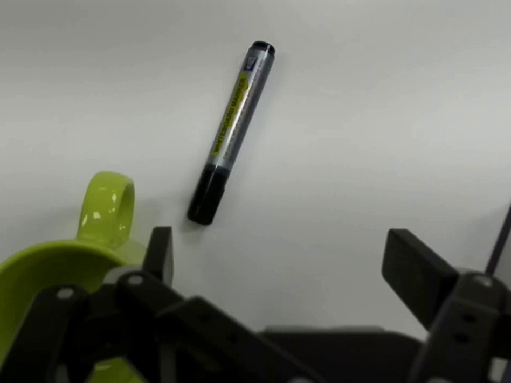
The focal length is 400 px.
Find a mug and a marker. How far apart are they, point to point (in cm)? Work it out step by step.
Mug: pixel (71, 262), depth ≈ 22.2 cm
Marker: pixel (256, 68), depth ≈ 26.4 cm
Offset across the image ≈ 16.4 cm
Depth offset = 26.4 - 22.2 = 4.2 cm
Total distance = √(offset across the image² + depth offset²) = √(16.4² + 4.2²) = 16.9 cm
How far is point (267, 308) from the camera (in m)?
0.268
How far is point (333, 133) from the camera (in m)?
0.275
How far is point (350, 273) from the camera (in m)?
0.272
